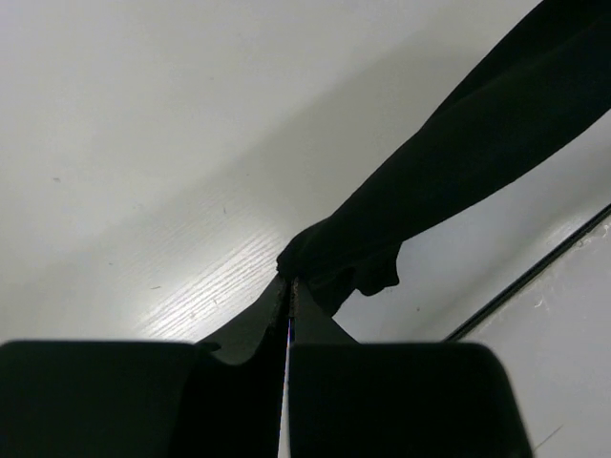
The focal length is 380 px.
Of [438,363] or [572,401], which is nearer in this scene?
[438,363]

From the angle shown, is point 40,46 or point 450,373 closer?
point 450,373

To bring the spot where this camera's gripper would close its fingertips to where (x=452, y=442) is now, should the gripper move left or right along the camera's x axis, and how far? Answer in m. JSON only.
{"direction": "right", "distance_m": 0.018}

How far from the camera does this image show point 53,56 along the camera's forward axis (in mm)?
438

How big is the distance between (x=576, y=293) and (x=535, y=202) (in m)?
0.118

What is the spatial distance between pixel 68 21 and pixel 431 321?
0.559 metres

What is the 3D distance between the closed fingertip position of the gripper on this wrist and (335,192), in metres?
0.303

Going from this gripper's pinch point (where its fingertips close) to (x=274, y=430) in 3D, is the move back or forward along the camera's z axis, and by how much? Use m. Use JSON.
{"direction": "back", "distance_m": 0.085}

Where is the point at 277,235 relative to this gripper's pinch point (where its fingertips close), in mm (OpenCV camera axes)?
(-27, -14, 284)

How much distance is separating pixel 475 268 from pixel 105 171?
0.448 m

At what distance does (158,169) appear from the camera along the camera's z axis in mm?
433

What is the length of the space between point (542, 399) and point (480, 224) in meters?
0.214

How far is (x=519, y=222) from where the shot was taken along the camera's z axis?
454mm

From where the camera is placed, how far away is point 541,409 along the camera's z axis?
1.408 feet

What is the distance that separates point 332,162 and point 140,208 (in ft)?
0.748

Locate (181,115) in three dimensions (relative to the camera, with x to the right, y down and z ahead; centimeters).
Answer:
(-14.6, -13.8, 44.1)

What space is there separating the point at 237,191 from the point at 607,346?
1.561ft

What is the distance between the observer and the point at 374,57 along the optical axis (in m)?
0.463

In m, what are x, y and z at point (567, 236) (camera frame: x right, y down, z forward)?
(0.322, 0.004, 0.456)

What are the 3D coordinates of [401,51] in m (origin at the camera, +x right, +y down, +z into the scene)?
(0.120, -0.227, 0.466)

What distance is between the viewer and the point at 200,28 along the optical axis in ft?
1.487

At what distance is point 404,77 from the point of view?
463 mm

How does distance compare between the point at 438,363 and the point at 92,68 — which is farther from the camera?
the point at 92,68

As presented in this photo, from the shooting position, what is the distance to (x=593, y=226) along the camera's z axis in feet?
1.505

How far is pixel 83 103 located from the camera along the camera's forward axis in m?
0.435
